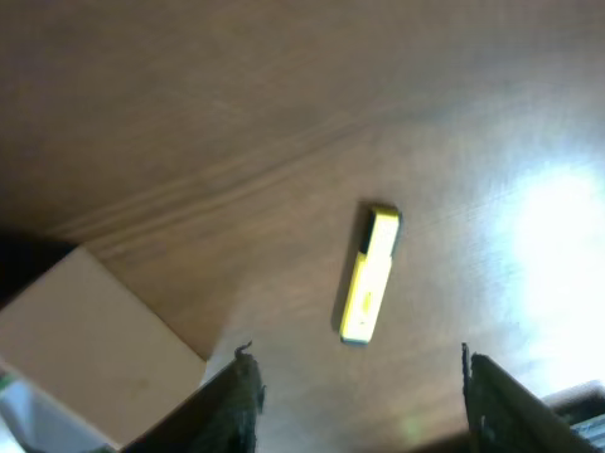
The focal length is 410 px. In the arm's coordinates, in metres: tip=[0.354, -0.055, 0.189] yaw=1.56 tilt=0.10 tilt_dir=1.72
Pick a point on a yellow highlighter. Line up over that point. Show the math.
Yellow highlighter: pixel (374, 256)
Going straight down, the gripper lands at: (338, 160)
Error right in the image ≈ 0.025 m
Error up in the image ≈ -0.066 m
Image right, in the arm's axes = (cos(yaw), sin(yaw)) = (cos(1.56), sin(1.56)) = (0.011, 1.000)
Image up, in the arm's axes = (-sin(yaw), cos(yaw)) = (-1.000, 0.011)
Move = error right * image right + error up * image up = 0.025 * (0.011, 1.000) + (-0.066) * (-1.000, 0.011) = (0.066, 0.024) m
Goal = tip + move = (0.354, -0.055) + (0.066, 0.024) = (0.420, -0.031) m
Length of the move = sqrt(0.066^2 + 0.024^2) = 0.070 m
Lined up to begin with (within 0.02 m)? 0.070 >= 0.02, so no
